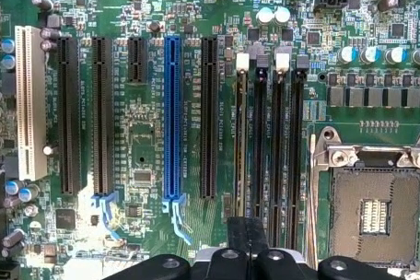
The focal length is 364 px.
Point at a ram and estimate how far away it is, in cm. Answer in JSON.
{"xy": [239, 149], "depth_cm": 20.5}
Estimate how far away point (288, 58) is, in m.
0.185
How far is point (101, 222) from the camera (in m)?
0.215
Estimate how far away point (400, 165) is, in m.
0.201
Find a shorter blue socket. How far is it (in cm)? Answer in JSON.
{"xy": [173, 121], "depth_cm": 20.2}
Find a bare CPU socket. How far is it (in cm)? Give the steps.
Location: (372, 212)
Edges: (332, 215), (417, 217)
Apparent size = sqrt((417 - 332)^2 + (217 - 215)^2) = 85 px
True size ≈ 4.8 cm
Distance from the camera = focal length * true size / apparent size = 364 * 4.8 / 85 = 20.6 cm
